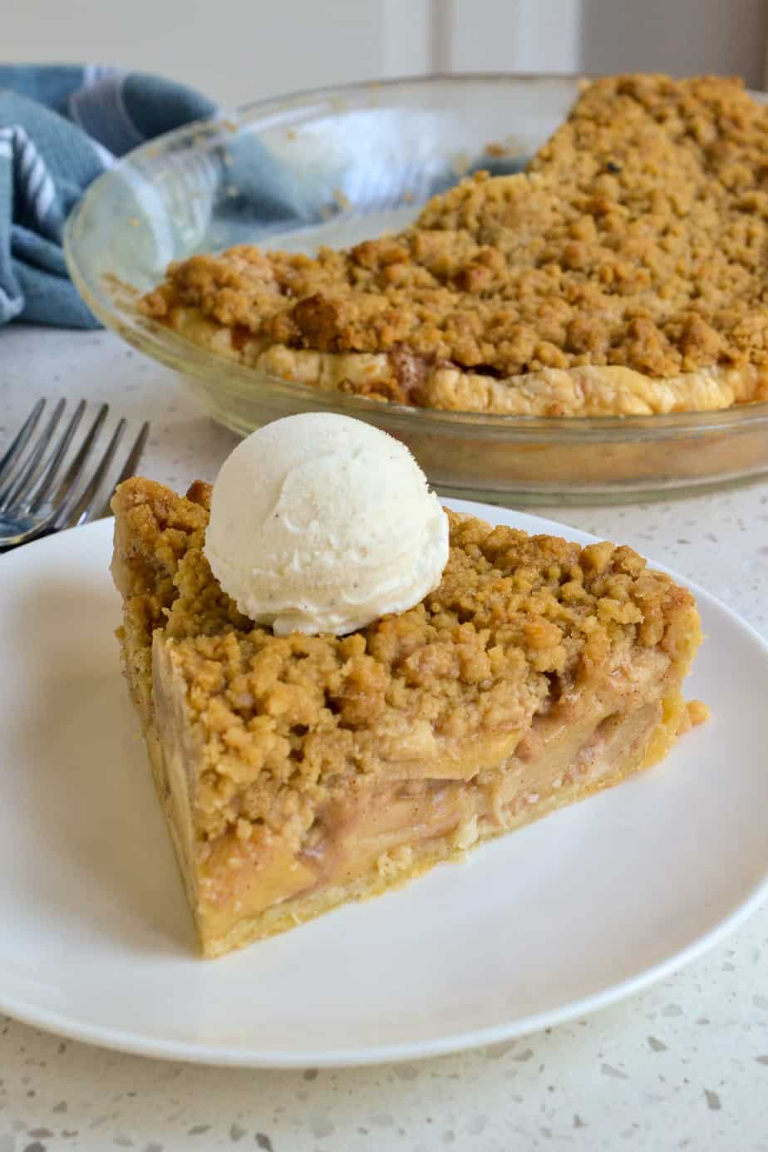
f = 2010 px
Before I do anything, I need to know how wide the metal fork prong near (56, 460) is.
About 0.3 cm.
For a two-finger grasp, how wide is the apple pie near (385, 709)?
It measures about 8.7 cm.
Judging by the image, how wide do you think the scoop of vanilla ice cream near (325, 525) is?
4.7 cm or so.
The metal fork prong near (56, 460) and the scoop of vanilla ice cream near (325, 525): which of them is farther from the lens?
The metal fork prong, I'd say.
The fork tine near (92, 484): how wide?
It measures about 0.3 cm.
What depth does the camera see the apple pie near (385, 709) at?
About 38.2 cm.
